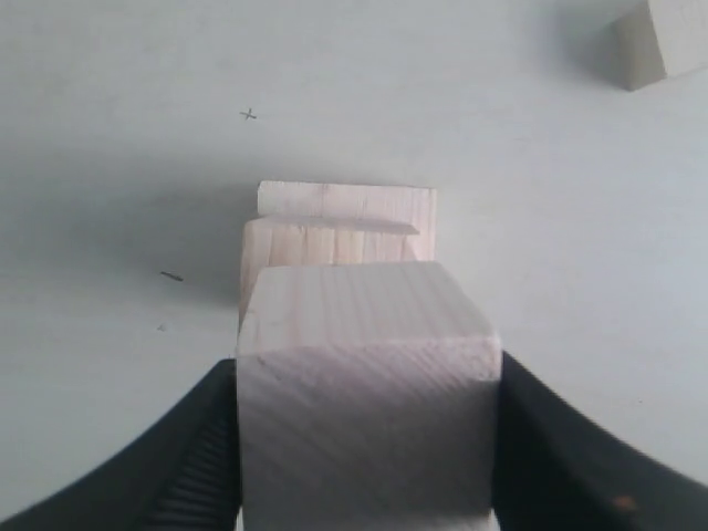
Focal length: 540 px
Is the point at [409, 299] less than 27 centimeters out from the lens? Reply YES or NO.
YES

Is the point at [570, 47] less than 20 centimeters out from the lens? Reply YES or NO.
NO

Is the point at [568, 127] less than 10 centimeters out from the lens? Reply YES or NO.
NO

Is the point at [335, 251] less than 25 centimeters out from the lens? Reply YES or NO.
YES

